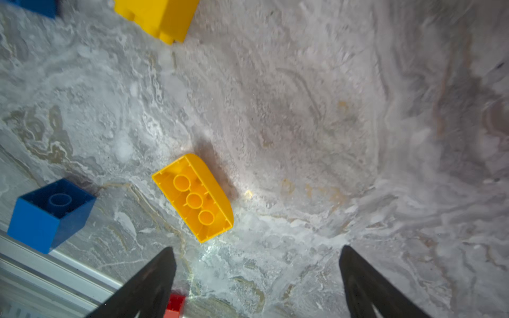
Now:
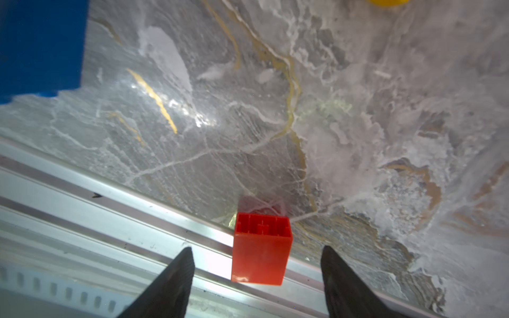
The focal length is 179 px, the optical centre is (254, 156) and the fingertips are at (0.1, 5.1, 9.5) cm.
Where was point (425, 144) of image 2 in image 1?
[249, 271]
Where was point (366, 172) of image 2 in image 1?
[223, 280]
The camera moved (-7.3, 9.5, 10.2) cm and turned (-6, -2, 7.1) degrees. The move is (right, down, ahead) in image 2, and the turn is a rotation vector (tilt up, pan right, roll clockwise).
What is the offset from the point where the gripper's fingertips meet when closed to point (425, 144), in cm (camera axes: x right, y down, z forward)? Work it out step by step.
Same point in image 1: (249, 271)
Lens distortion: small
Without the rotation = (249, 271) rotated by (6, 2, -7.1) degrees = (268, 246)
Parallax in x = 268 - 425 = -157 px
Pixels from centre = 268 - 254 = 14 px
Depth = (focal length × move right - pixels from centre × move ahead) / parallax = (179 × (-7.3) - 14 × 10.2) / (-157) = (-1306.7 - 142.8) / (-157) = -1449.5 / (-157) = 9.2 cm
Right of the camera = (x - centre x) × depth / focal length = (425 - 254) × 9.2 / 179 = 8.8 cm
Down from the camera = (y - centre y) × depth / focal length = (144 - 156) × 9.2 / 179 = -0.6 cm
Offset = (right, down, depth) - fingertips = (8.8, -0.6, 9.2) - (0.1, 5.1, 9.5) = (8.7, -5.7, -0.3) cm
Would the fingertips close on that exact spot? no
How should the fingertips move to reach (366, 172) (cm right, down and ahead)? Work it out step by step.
Same point in image 1: (223, 280)
Lens distortion: small
Without the rotation = (223, 280) rotated by (6, 2, -7.1) degrees = (245, 256)
Parallax in x = 245 - 366 = -121 px
Pixels from centre = 245 - 254 = -9 px
Depth = (focal length × move right - pixels from centre × move ahead) / parallax = (179 × (-7.3) - (-9) × 10.2) / (-121) = (-1306.7 - (-91.8)) / (-121) = -1214.9 / (-121) = 10.0 cm
Right of the camera = (x - centre x) × depth / focal length = (366 - 254) × 10.0 / 179 = 6.3 cm
Down from the camera = (y - centre y) × depth / focal length = (172 - 156) × 10.0 / 179 = 0.9 cm
Offset = (right, down, depth) - fingertips = (6.3, 0.9, 10.0) - (0.1, 5.1, 9.5) = (6.2, -4.2, 0.5) cm
Would the fingertips close on that exact spot? no
